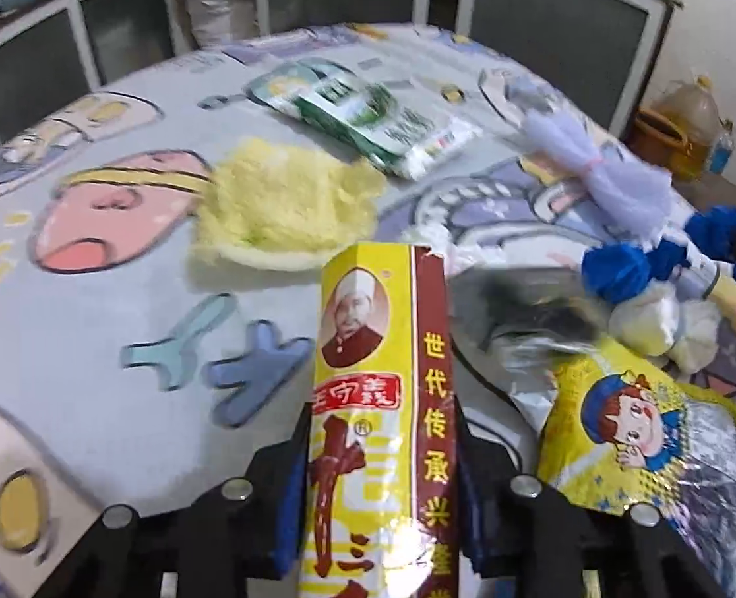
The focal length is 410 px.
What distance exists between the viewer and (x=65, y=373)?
175mm

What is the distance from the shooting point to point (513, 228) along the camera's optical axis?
0.253 meters

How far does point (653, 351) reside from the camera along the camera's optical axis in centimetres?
17.7

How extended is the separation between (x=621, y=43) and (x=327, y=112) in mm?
1156

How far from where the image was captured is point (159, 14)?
46.48 inches

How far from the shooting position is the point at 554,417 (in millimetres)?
158

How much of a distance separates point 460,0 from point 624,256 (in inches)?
46.23

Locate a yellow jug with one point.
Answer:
(682,126)

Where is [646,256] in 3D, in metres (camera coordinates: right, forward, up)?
(0.160, 0.193, 0.026)

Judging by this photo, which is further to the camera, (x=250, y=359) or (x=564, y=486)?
(x=250, y=359)

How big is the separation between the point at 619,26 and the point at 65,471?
1439 mm

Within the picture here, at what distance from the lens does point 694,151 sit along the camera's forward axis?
1253mm

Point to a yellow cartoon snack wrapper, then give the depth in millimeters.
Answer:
(651,430), 137 millimeters

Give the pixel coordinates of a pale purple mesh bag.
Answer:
(597, 161)

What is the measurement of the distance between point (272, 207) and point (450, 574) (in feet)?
0.667

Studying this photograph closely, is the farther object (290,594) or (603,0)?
(603,0)

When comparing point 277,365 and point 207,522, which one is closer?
point 207,522

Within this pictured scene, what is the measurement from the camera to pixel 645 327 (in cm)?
17.9

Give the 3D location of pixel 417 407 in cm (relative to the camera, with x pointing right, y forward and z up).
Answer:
(1.2, 9.4, -2.6)

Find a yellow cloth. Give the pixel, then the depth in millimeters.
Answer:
(281, 207), 226 millimeters

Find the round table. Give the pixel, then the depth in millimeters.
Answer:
[82,339], 188 millimeters

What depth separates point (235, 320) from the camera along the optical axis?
0.657ft
